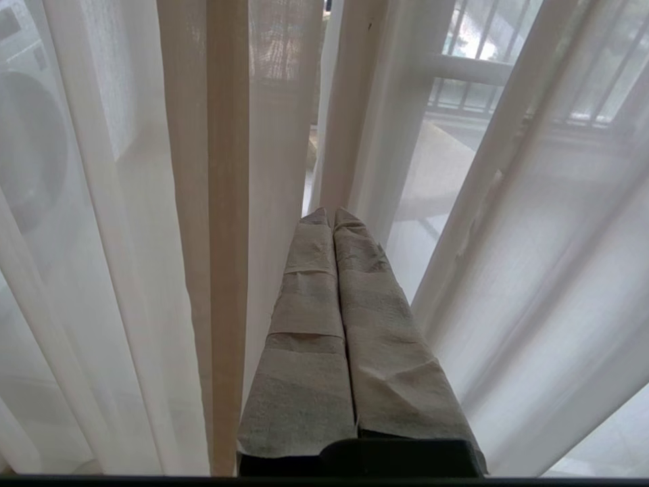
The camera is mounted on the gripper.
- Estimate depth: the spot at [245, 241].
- About 35.2cm
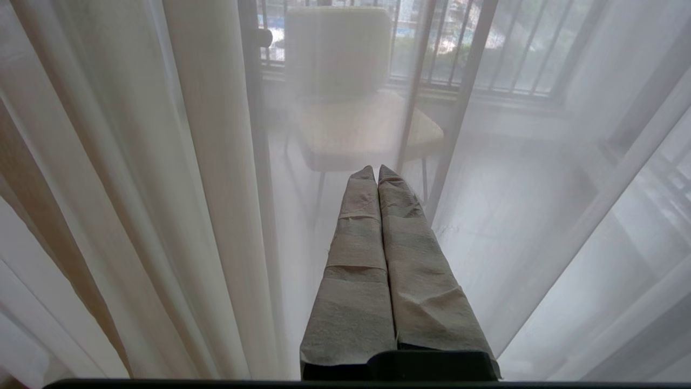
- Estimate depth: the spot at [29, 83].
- About 32.3cm
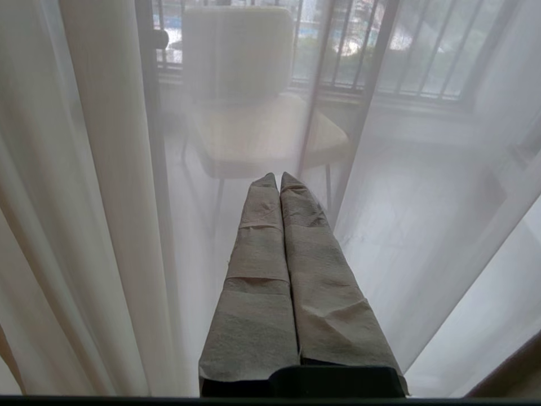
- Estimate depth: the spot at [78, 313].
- About 56.7cm
